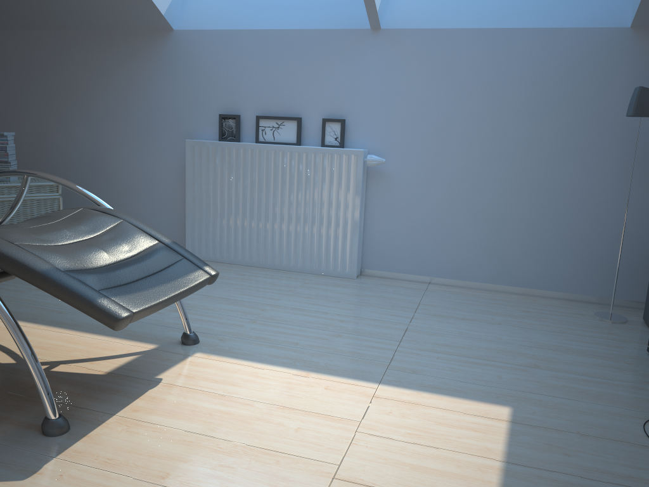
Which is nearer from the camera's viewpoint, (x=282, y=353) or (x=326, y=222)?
(x=282, y=353)

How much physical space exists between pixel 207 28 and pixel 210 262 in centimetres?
152

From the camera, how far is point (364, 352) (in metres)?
2.34

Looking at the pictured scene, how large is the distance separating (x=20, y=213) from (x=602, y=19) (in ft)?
11.3

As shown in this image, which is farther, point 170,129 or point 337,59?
point 170,129

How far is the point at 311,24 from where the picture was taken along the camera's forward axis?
345cm

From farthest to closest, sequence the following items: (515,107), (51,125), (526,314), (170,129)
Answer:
(51,125) → (170,129) → (515,107) → (526,314)

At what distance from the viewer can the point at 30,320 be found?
99.7 inches

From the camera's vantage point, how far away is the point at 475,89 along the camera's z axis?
10.6ft

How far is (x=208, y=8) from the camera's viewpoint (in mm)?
3700

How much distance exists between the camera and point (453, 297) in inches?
126

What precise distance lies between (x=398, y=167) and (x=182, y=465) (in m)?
2.34

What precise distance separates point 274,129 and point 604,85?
1.91 m

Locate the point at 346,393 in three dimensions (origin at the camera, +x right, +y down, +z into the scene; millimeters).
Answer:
(77, 526, 1973)

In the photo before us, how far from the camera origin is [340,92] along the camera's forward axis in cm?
345

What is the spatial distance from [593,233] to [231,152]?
2.22m

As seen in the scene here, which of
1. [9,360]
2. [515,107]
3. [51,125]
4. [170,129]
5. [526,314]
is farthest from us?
[51,125]

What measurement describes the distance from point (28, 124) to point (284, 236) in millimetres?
2200

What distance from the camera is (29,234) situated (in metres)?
1.86

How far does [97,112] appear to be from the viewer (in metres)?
3.98

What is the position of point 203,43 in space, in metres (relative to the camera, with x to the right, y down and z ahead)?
(-0.79, -1.30, 3.66)

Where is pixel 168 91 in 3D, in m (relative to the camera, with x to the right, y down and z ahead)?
(-1.05, -1.02, 3.79)

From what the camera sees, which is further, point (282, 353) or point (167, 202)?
point (167, 202)
